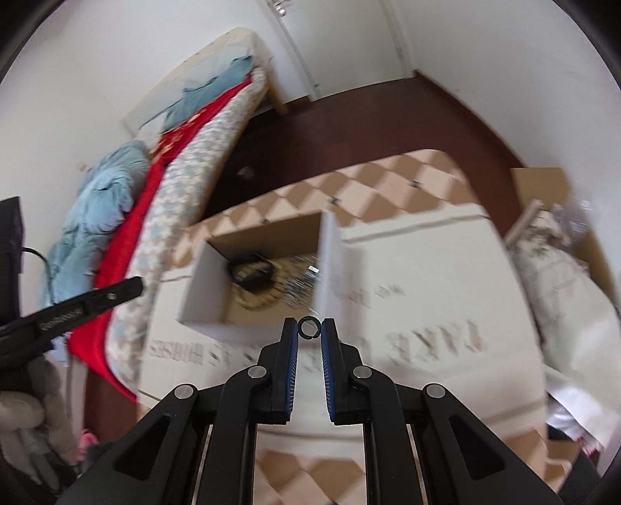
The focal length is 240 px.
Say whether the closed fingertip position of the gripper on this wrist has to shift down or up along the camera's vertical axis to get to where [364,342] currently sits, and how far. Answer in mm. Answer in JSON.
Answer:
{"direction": "down", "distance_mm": 42}

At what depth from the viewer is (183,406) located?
0.052 meters

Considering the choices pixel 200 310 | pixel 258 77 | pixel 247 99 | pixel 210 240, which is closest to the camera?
pixel 200 310

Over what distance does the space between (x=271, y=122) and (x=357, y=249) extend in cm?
197.0

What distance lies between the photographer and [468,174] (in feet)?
2.607

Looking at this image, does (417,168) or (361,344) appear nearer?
(361,344)

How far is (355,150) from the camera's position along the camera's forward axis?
114.0 cm

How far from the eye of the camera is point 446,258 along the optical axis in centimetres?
23.4

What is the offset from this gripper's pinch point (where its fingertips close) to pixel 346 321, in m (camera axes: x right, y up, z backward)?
(0.039, -0.024, -0.116)

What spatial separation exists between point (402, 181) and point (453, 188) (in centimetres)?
7.5

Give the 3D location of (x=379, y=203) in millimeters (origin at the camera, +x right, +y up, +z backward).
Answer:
(96, 82, -308)

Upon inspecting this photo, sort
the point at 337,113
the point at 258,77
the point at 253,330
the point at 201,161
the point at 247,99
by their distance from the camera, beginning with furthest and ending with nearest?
the point at 337,113
the point at 258,77
the point at 247,99
the point at 201,161
the point at 253,330

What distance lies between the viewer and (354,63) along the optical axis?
1416 mm

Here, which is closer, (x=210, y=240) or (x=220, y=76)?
(x=210, y=240)

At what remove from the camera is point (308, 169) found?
1199 millimetres

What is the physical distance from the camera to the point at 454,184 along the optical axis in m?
0.275

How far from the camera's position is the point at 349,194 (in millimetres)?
339

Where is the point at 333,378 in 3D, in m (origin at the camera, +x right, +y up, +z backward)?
(0.008, -0.038, -0.072)

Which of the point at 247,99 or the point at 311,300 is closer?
the point at 311,300

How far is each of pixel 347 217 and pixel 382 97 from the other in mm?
1654

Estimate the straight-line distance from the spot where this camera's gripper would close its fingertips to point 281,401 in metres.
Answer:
0.067

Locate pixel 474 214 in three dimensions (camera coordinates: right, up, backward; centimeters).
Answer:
(20.7, 6.2, -24.2)

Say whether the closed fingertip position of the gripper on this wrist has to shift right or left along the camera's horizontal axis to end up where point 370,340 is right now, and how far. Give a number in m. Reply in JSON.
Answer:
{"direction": "right", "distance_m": 0.060}

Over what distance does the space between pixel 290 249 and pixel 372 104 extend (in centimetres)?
160.3

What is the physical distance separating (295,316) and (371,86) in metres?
2.107

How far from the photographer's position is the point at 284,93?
1.693m

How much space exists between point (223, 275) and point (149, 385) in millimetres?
246
